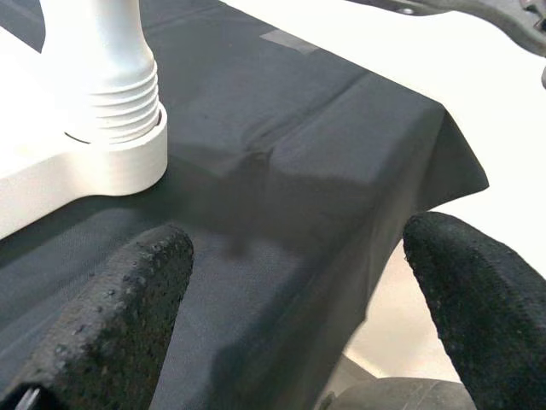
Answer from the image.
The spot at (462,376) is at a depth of 3 inches.
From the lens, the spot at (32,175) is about 7 inches away.
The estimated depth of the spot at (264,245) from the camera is 8 inches.
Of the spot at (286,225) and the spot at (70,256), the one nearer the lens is the spot at (70,256).
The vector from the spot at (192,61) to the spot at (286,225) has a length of 8 inches.
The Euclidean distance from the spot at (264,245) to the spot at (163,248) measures 5 inches.
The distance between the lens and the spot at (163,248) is 3 inches.
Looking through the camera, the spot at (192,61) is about 13 inches away.
